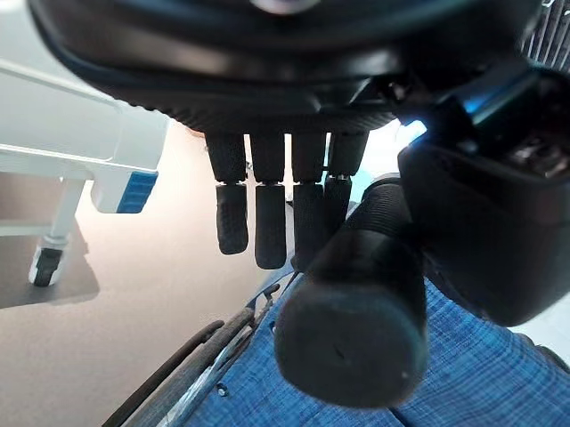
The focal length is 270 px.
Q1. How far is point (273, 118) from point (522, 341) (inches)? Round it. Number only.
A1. 8

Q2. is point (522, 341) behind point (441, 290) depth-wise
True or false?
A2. True

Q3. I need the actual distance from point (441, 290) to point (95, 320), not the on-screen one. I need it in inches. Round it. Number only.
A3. 28

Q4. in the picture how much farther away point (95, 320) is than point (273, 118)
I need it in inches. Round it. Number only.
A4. 20

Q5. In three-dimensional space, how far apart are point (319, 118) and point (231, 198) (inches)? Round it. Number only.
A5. 3

